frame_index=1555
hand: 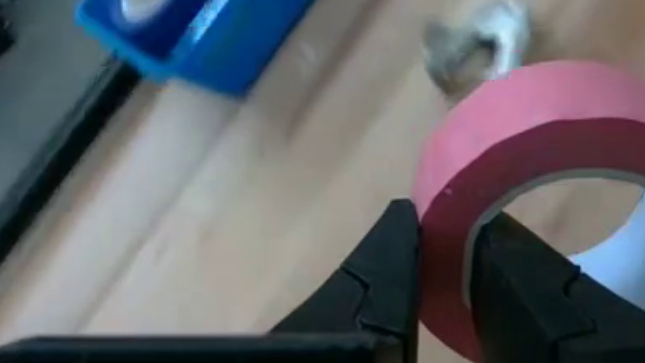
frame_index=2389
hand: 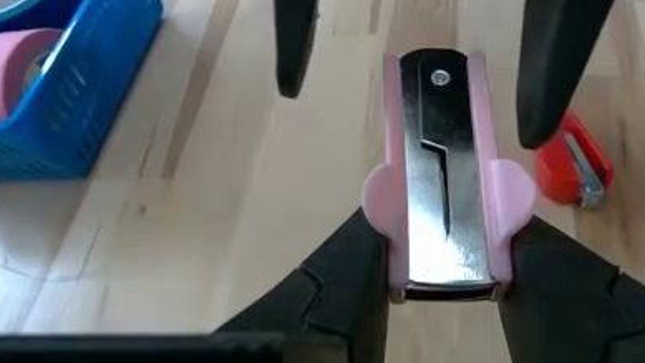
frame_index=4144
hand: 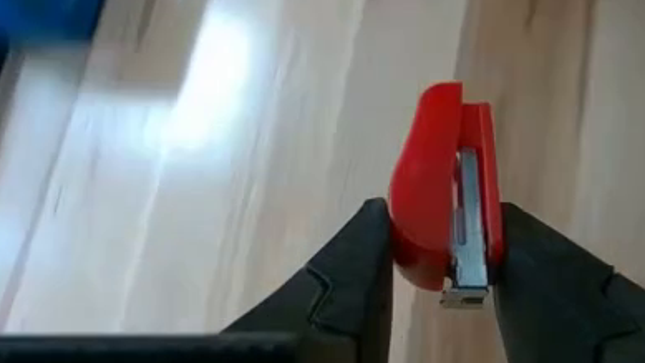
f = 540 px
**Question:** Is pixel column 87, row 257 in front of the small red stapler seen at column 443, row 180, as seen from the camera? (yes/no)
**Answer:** No

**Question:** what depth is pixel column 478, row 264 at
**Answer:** Roughly 8.8 centimeters

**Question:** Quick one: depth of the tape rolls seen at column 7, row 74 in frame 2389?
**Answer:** Roughly 24.9 centimeters

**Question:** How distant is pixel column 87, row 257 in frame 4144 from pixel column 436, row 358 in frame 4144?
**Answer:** Roughly 18.1 centimeters

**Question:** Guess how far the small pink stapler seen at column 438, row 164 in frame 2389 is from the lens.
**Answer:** Roughly 10.7 centimeters

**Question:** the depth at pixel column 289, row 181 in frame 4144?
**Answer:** Roughly 20.8 centimeters

